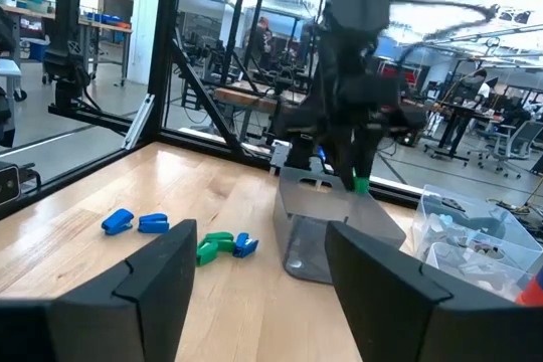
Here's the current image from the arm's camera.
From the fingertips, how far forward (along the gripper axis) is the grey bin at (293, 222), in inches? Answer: 9.6 in
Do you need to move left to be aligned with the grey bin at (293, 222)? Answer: No
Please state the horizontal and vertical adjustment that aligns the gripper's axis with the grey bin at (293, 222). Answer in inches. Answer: 2.1 in to the right and 4.8 in down
